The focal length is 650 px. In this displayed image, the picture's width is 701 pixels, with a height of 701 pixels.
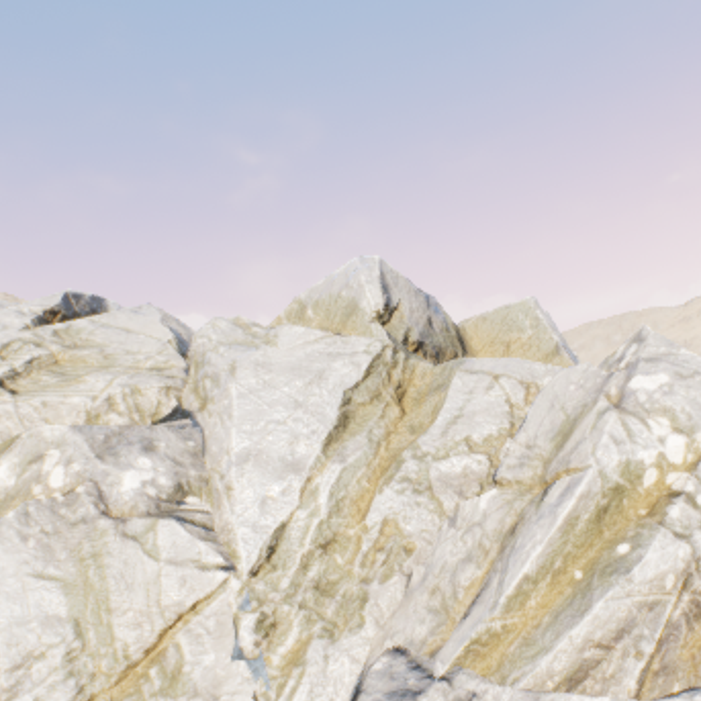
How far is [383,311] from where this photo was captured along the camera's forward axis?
19.9 m

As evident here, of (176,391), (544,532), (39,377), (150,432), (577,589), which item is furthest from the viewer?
(39,377)

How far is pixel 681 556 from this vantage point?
891 cm

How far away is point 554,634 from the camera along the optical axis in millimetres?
9122

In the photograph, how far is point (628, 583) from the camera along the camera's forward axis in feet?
29.1

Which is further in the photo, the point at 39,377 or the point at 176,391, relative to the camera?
the point at 39,377

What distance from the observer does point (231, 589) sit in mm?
14386

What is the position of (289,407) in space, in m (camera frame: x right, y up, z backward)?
(-1.50, -1.58, -17.44)

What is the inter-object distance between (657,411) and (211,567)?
1011cm

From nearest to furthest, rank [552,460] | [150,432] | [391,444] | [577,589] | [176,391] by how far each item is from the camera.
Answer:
[577,589] → [552,460] → [391,444] → [150,432] → [176,391]

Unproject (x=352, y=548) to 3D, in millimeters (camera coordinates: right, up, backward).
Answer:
(103, -4651, -14956)

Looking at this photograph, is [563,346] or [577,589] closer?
[577,589]

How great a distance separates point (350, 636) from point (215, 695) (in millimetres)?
2982

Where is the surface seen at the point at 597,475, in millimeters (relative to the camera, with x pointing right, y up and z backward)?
(4150, -2103, -10313)

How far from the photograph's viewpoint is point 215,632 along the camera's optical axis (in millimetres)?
14036

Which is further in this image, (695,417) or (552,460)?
(552,460)

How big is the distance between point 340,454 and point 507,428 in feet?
14.0

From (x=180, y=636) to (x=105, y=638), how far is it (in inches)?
75.4

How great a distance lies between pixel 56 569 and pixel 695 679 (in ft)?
46.2

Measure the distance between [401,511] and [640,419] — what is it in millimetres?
6161

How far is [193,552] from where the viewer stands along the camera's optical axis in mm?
15203

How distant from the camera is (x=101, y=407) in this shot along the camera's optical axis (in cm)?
2088

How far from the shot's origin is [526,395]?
1671cm
